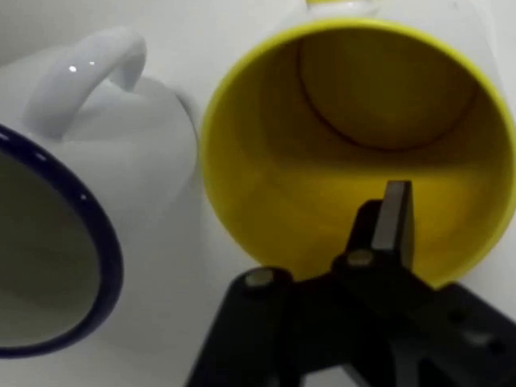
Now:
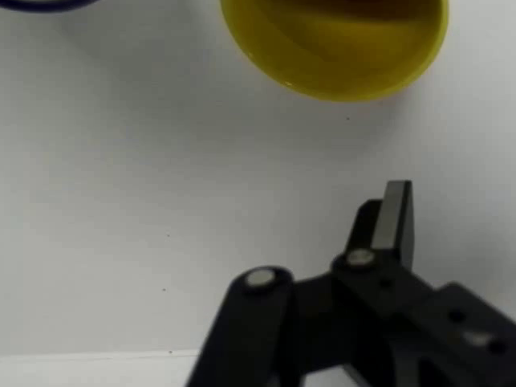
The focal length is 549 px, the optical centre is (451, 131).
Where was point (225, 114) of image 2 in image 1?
hidden
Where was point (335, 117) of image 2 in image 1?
hidden
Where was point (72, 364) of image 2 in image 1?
out of view
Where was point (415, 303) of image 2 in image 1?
on the gripper
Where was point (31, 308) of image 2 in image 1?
out of view
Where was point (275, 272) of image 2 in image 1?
on the gripper
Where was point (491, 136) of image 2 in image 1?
out of view
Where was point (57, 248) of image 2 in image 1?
out of view
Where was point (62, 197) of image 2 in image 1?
out of view
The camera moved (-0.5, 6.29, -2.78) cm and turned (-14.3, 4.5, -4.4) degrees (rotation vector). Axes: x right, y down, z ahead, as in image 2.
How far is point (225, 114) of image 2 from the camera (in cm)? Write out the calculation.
Same point in image 1: hidden, so can't triangulate
Depth: about 34.7 cm
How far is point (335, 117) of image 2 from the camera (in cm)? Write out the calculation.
Same point in image 1: hidden, so can't triangulate
Depth: about 35.3 cm
